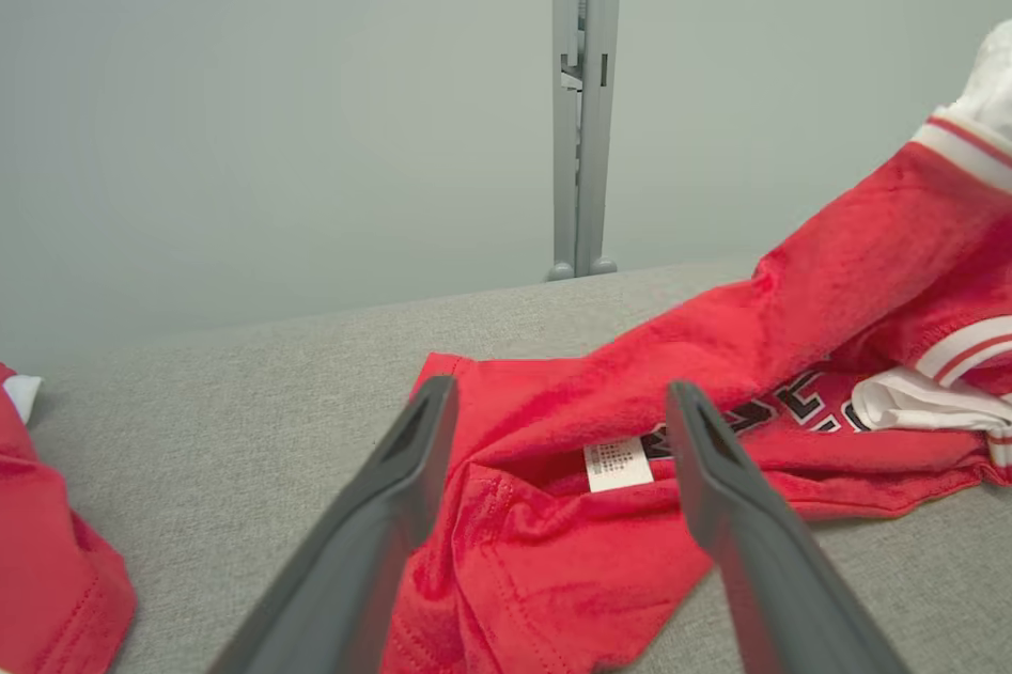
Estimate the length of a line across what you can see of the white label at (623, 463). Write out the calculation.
Actual size: about 2.4 cm
Edges: (587, 470), (646, 459)
Size in pixels = sqrt((646 - 587)^2 + (470 - 459)^2) = 60 px
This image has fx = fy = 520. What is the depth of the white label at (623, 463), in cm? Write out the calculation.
Depth = focal length * actual size / size in pixels = 520 * 2.4 / 60 = 20.8 cm
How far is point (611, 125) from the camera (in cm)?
63.3
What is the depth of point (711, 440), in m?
0.086
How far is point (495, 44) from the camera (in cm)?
54.9
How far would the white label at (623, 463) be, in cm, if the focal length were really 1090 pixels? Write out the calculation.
Depth = focal length * actual size / size in pixels = 1090 * 2.4 / 60 = 43.6 cm
